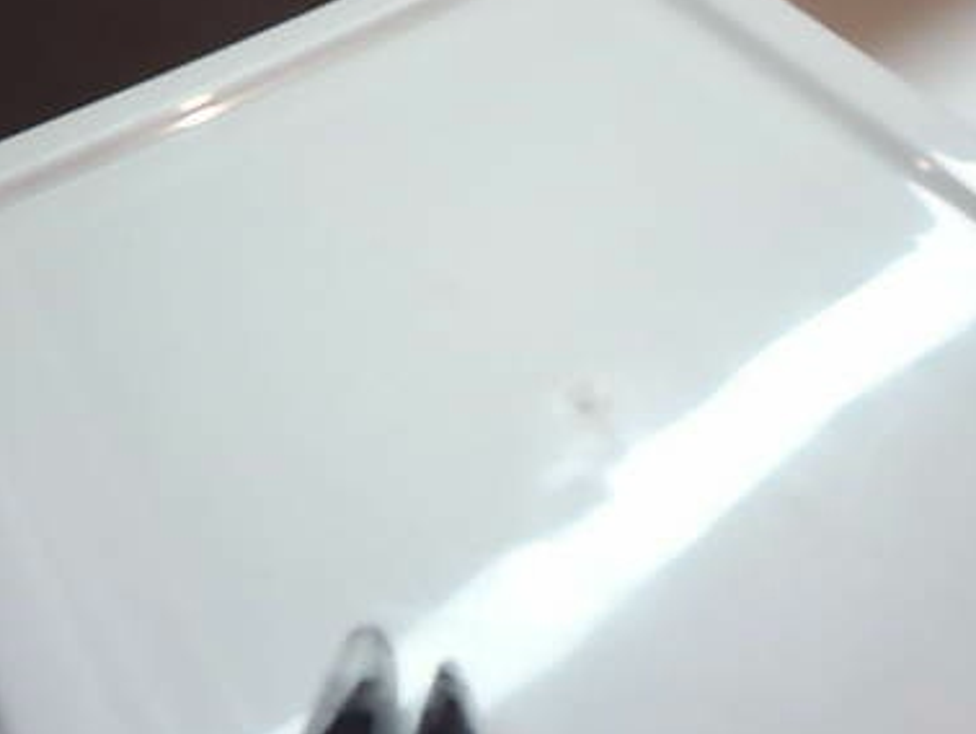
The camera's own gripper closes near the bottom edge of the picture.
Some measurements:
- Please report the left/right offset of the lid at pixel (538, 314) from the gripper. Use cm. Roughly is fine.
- right: 1cm
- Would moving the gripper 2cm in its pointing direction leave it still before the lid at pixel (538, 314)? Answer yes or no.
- yes
